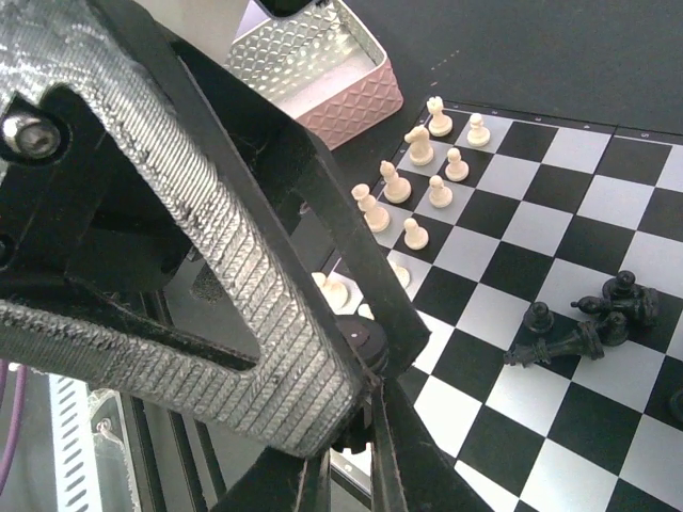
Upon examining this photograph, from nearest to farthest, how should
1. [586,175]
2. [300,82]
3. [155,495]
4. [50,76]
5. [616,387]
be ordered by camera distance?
[50,76], [616,387], [586,175], [155,495], [300,82]

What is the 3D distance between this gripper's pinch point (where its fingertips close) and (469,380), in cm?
15.5

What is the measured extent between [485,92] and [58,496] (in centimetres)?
46.5

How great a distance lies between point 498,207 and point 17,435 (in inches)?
17.13

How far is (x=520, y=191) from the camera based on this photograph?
0.27 metres

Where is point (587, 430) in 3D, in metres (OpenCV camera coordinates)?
(0.120, 0.083, 0.198)

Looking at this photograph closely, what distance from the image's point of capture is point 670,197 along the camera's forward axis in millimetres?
233

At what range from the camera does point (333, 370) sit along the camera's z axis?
6.5 cm

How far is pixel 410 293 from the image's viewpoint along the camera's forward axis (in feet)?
0.87

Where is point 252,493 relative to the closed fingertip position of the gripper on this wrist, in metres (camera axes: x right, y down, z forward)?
(-0.013, -0.004, -0.044)

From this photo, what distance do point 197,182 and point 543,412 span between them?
21.2cm

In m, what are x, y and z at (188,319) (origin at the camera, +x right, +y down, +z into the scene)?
(-0.125, 0.052, 0.350)

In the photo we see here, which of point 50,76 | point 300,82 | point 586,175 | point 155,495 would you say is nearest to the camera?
point 50,76

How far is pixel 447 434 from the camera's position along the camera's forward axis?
22.1 centimetres

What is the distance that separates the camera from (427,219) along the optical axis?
0.29 m

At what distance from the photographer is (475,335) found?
23.9cm

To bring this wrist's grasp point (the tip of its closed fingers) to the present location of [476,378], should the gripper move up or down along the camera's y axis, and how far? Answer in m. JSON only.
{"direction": "down", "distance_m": 0.033}

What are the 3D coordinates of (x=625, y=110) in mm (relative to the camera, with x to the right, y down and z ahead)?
(200, -102, 286)

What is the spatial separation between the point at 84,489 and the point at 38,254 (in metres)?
0.32

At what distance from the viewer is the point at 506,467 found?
20.4 centimetres

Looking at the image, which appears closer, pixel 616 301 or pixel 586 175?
pixel 616 301

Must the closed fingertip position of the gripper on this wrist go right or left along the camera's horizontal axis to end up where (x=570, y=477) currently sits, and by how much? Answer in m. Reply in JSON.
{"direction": "right", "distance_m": 0.106}

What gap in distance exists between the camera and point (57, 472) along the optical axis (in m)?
0.33

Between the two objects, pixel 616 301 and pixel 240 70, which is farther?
pixel 240 70

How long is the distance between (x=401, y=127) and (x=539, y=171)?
0.13m

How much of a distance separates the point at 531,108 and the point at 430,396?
231 millimetres
